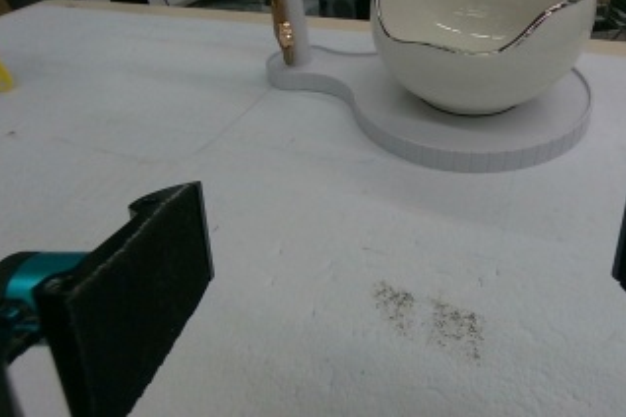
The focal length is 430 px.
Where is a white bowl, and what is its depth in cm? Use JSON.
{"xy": [483, 8], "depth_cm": 30.6}
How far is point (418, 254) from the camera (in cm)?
21.4
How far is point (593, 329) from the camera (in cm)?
17.7
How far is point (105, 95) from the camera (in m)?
0.369
